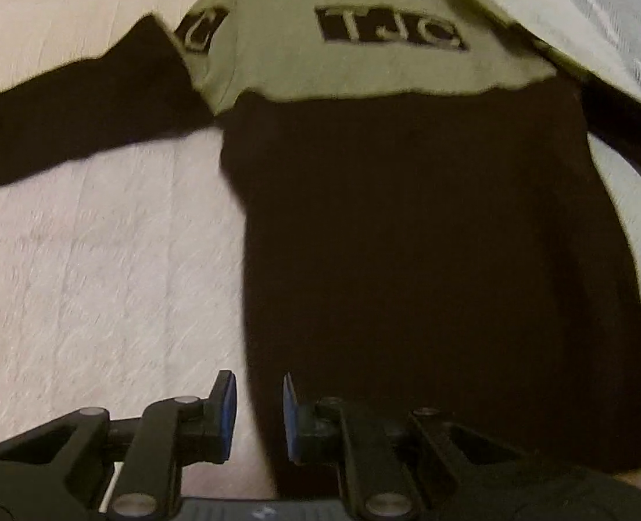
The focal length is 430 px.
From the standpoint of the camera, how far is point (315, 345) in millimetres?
236

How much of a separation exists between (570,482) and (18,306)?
293mm

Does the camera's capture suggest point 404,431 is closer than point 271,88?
Yes

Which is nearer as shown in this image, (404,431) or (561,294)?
(404,431)

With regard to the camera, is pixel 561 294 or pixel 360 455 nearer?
pixel 360 455

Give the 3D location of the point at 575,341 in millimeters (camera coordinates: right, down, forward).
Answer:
(183, 53, 268)

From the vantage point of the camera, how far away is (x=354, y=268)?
254 mm

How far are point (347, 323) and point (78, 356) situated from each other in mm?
162

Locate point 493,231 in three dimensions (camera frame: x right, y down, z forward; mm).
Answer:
(121, -22, 286)

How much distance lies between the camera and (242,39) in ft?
1.06

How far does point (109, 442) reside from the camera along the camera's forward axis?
83 mm

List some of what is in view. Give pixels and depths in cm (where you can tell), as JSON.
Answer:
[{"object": "pale pink cover", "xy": [13, 314], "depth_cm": 22.7}, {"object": "blue-grey patterned sheet", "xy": [623, 12]}, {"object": "long-sleeved sweater", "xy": [437, 256], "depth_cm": 26.9}]

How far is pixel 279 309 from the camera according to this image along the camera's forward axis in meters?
0.24

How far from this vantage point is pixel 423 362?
0.782 feet

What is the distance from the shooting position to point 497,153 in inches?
12.48

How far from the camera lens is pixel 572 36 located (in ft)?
1.52

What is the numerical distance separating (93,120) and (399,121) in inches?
9.11

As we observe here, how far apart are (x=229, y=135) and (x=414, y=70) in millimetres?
169
